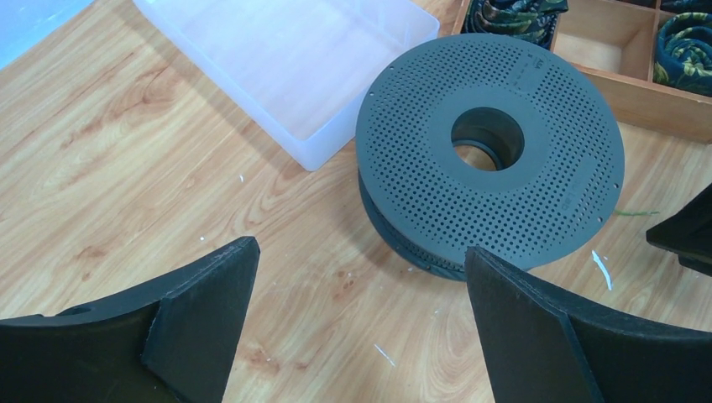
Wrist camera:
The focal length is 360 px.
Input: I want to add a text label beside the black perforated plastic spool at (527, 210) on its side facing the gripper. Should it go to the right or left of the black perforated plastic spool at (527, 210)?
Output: left
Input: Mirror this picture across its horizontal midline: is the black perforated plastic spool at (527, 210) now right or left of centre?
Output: right
